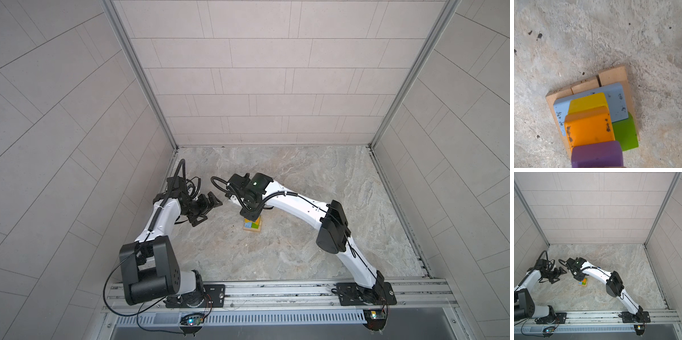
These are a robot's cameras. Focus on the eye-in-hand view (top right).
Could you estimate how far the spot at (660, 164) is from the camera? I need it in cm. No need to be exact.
About 21 cm.
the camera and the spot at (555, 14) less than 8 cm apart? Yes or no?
no
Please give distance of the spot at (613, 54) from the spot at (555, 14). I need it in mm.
Looks like 61 mm.
